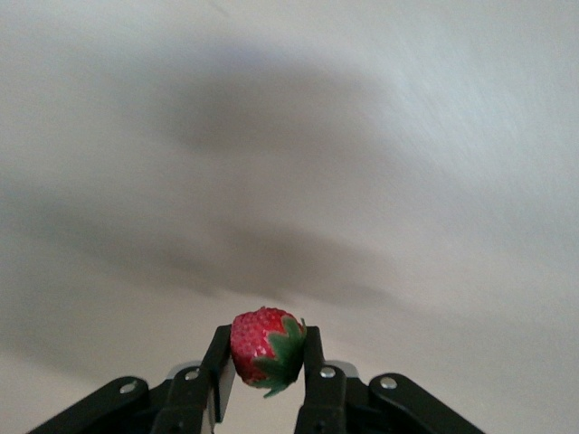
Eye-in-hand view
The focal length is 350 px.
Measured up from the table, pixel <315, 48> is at 0 millimetres.
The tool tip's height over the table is 40 millimetres.
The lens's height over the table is 174 millimetres.
